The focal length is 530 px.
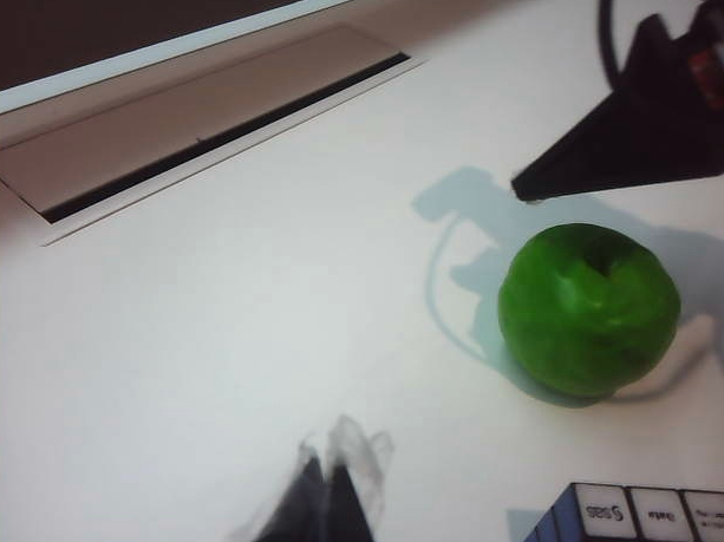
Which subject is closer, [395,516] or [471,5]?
[395,516]

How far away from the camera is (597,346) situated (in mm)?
226

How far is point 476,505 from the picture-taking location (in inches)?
8.97

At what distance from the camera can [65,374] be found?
256mm

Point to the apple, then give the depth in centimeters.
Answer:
[589,309], 22.4 centimeters

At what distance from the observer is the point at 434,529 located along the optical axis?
22.0 centimetres

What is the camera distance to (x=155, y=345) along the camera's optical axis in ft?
0.890

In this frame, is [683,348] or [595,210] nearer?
[683,348]

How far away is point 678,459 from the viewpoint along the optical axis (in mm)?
250

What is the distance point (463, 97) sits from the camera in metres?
0.489

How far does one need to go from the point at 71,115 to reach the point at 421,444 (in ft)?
1.159

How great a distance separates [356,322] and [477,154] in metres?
0.202

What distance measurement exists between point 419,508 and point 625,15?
2.343ft

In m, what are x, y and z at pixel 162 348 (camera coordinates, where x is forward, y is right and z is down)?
(0.270, -0.099, 0.039)

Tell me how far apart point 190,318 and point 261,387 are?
58mm

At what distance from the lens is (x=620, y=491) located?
0.581 ft

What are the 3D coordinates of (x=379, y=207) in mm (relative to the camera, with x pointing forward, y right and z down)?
(365, 12, -44)

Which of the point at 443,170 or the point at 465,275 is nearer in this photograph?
the point at 465,275
